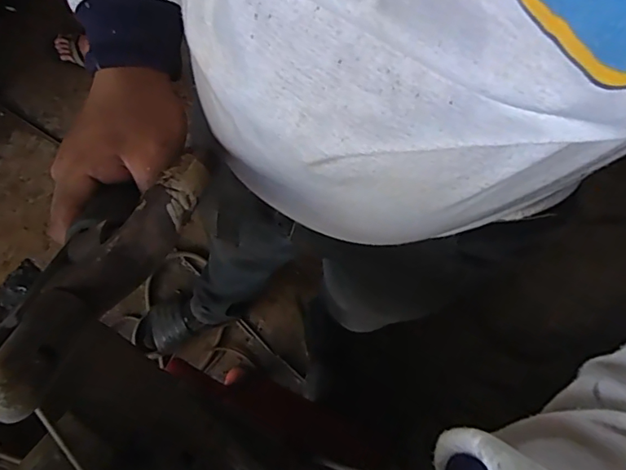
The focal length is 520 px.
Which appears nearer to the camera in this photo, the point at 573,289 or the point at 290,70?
the point at 290,70

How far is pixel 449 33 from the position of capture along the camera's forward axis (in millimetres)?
189

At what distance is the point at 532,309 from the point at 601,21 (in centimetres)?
122.7

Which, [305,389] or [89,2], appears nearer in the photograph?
[89,2]

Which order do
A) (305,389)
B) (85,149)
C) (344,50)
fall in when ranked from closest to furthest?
(344,50) → (85,149) → (305,389)

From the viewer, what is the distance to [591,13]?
0.512ft

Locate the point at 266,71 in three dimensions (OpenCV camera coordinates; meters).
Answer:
(-0.022, -0.075, 0.235)

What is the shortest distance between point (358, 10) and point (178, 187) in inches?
5.13

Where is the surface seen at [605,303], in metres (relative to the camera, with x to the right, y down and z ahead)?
(0.669, 0.156, 1.279)

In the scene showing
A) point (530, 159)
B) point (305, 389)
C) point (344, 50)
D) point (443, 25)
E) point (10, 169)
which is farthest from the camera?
point (10, 169)

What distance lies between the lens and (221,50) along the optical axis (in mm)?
254

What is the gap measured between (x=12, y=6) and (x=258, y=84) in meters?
1.624

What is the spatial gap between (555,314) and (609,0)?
1.256 metres

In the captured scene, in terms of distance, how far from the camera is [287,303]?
1.200 m

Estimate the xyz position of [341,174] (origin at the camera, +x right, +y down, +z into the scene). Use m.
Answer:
(0.013, -0.030, 0.257)

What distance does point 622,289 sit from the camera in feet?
4.199

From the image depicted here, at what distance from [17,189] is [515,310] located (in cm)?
125.1

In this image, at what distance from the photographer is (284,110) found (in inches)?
9.46

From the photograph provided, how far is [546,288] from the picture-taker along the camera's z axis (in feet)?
4.221

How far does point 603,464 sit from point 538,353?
1.190 metres

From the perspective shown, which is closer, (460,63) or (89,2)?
(460,63)

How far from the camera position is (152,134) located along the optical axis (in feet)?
0.973

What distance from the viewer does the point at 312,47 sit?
0.222 metres
